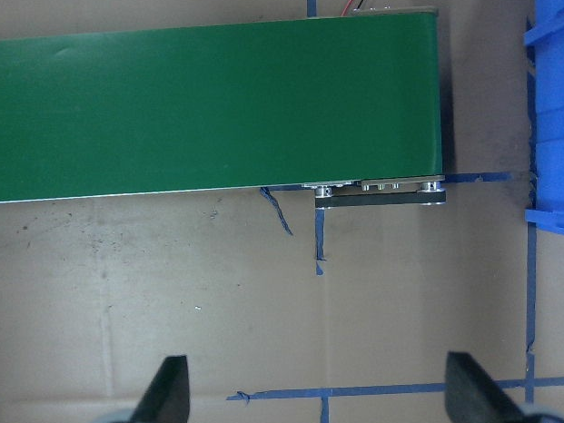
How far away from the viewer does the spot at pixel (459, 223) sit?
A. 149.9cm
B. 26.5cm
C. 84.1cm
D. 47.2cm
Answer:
D. 47.2cm
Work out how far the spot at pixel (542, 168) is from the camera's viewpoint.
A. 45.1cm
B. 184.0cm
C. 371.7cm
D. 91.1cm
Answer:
A. 45.1cm
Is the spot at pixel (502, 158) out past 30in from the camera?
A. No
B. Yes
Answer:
A. No
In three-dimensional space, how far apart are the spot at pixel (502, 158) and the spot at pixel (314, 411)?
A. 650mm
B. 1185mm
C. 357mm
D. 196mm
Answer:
C. 357mm
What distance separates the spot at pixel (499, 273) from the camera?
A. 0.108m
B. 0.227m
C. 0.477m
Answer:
C. 0.477m
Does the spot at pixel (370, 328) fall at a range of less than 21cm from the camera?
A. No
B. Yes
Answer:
A. No
